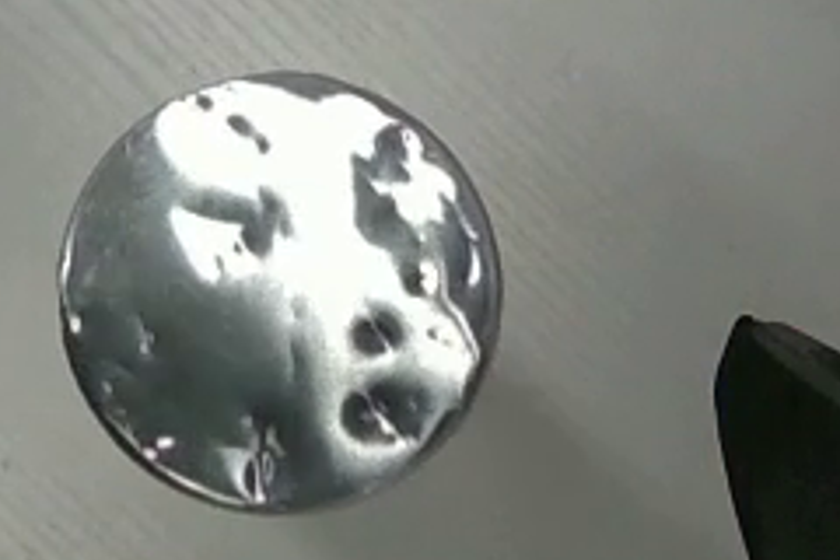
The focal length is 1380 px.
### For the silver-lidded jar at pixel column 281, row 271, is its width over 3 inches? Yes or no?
No

